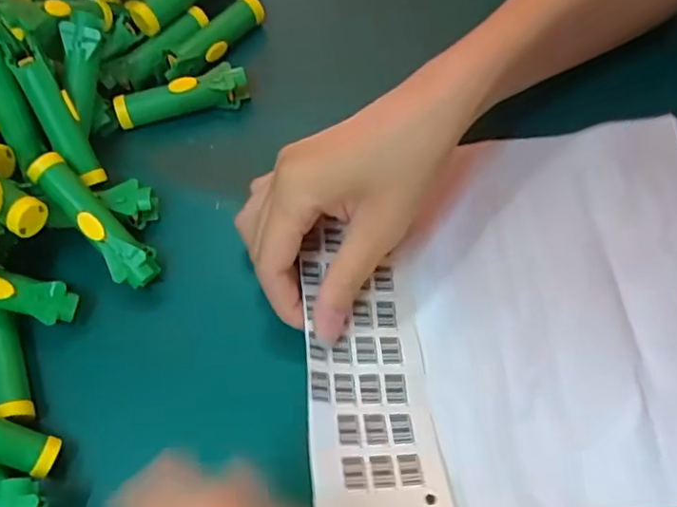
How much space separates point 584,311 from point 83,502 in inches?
10.59

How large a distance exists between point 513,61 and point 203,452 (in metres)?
0.247

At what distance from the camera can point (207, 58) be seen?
37.9 centimetres

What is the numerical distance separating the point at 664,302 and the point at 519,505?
13.3 cm

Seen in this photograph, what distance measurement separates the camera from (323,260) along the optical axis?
305 millimetres

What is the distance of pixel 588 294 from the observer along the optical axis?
309 millimetres

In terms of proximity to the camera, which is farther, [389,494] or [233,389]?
[233,389]

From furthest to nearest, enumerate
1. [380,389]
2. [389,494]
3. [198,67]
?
[198,67], [380,389], [389,494]

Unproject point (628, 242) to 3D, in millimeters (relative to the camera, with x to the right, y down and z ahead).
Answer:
(156, -5, 322)

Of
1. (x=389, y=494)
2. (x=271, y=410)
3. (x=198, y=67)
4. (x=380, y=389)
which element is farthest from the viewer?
(x=198, y=67)

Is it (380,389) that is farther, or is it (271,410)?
(271,410)

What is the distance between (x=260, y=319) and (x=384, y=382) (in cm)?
8.3

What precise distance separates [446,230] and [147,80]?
20.8cm

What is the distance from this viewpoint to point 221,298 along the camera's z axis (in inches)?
12.73

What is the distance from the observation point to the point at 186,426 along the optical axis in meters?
0.299

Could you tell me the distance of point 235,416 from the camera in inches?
12.01

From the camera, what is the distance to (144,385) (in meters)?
0.302

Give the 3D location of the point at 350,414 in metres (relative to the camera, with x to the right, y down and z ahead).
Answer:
(0.005, 0.076, 0.268)

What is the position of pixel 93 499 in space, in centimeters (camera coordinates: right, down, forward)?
(-12.0, 12.0, 27.0)

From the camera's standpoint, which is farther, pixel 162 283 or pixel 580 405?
pixel 162 283

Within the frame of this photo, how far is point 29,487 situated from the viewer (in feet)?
0.783

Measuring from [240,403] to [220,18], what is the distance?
24.3cm

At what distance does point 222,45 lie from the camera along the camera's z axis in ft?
1.248
